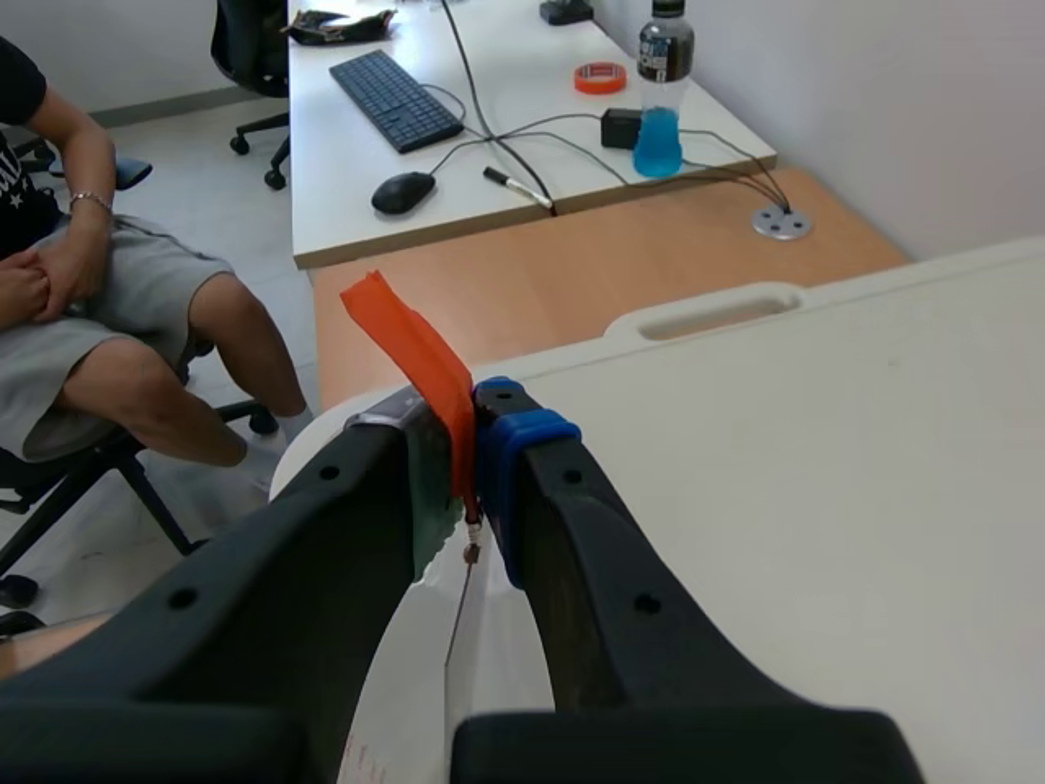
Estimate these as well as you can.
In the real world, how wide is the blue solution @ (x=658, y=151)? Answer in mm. 57
